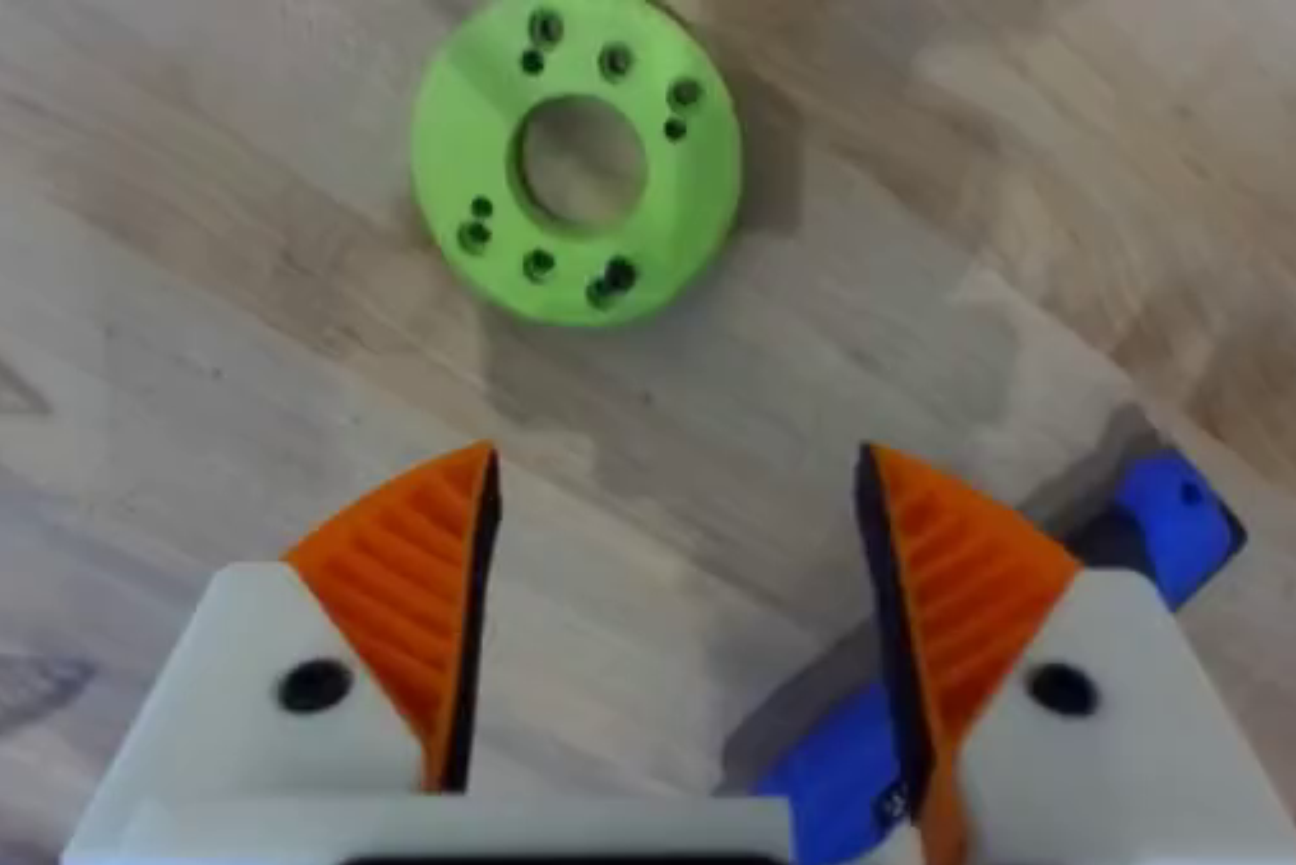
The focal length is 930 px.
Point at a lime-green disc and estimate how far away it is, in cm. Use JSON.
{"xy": [539, 52], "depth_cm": 23.8}
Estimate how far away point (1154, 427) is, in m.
0.310
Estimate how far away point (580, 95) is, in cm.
25.7
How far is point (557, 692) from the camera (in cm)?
35.1
